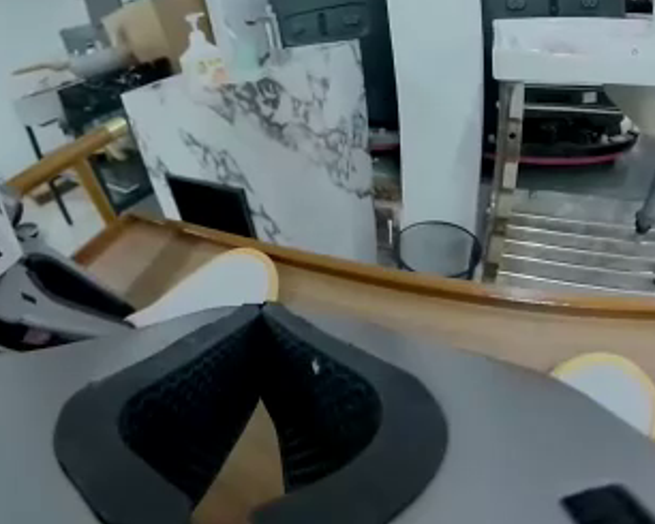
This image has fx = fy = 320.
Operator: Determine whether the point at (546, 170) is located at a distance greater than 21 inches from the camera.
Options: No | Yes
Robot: Yes
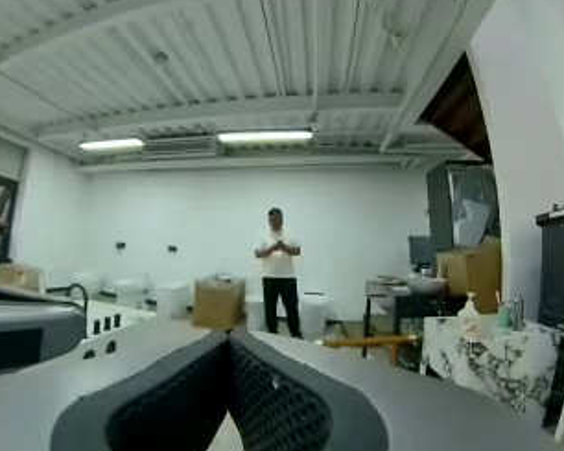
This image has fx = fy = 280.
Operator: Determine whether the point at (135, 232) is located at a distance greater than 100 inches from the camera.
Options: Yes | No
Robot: Yes
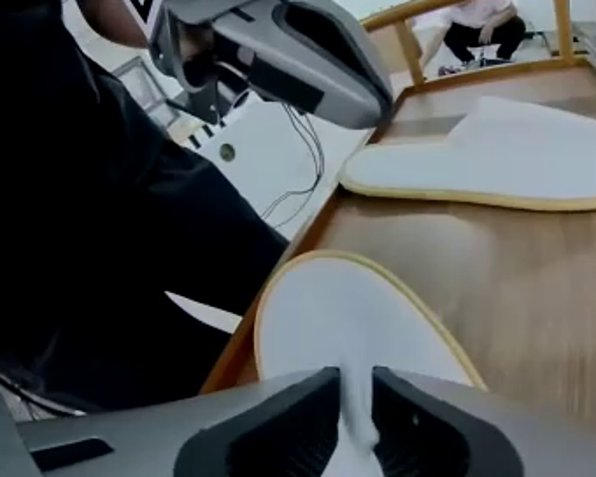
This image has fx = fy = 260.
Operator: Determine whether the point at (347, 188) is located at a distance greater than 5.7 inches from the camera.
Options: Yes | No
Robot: Yes
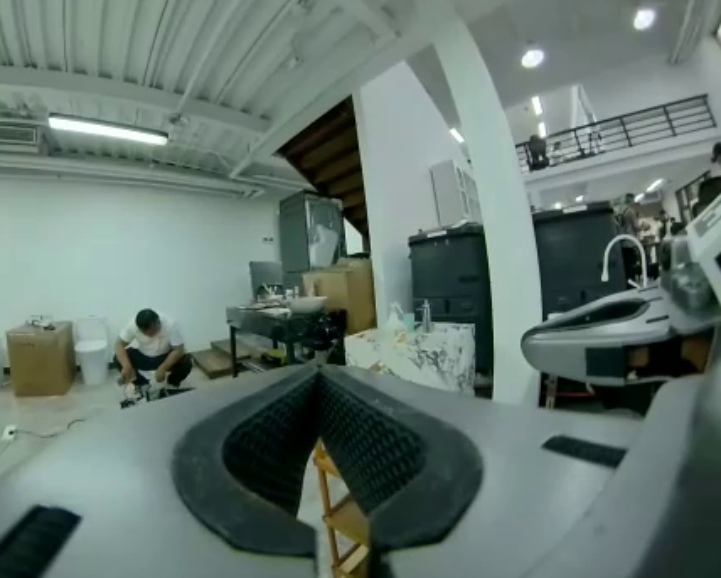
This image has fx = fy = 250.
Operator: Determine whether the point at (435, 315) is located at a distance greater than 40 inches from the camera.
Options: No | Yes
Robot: Yes
